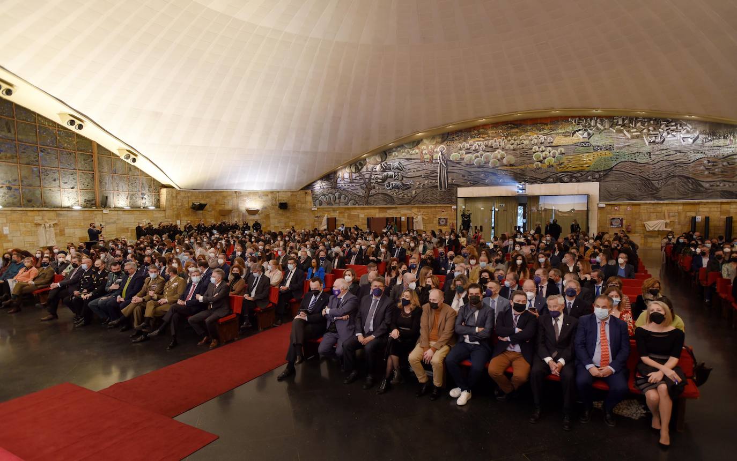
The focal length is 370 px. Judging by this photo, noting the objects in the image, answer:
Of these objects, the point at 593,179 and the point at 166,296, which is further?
the point at 593,179

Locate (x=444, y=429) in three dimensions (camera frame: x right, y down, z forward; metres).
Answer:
(0.73, 1.92, 3.58)

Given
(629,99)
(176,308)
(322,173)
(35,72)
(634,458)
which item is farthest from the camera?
(322,173)

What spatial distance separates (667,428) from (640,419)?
0.40 metres

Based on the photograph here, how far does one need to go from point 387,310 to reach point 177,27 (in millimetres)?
14289

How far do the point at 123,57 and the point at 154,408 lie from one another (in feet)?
49.3

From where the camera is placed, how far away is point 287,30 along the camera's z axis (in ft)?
49.1

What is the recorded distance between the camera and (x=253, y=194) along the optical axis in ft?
81.7

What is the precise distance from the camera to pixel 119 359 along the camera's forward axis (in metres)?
5.52

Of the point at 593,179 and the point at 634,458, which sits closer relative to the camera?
the point at 634,458

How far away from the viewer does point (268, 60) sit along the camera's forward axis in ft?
53.7

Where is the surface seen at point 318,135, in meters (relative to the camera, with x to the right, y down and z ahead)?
(-2.94, -5.55, 21.73)

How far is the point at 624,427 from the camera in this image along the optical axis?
353cm

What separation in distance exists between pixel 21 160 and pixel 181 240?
8.20 meters

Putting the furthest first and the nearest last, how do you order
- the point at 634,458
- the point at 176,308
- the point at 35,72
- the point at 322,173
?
the point at 322,173
the point at 35,72
the point at 176,308
the point at 634,458

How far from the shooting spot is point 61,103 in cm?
1539

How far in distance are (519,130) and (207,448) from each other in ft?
70.0

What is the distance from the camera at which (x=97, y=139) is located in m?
18.2

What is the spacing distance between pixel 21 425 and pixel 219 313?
269 centimetres

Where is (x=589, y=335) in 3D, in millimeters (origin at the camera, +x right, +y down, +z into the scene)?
(2253, 1070, 3787)

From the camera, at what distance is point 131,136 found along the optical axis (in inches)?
720

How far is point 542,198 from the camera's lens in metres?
20.1

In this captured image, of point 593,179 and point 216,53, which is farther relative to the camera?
point 593,179
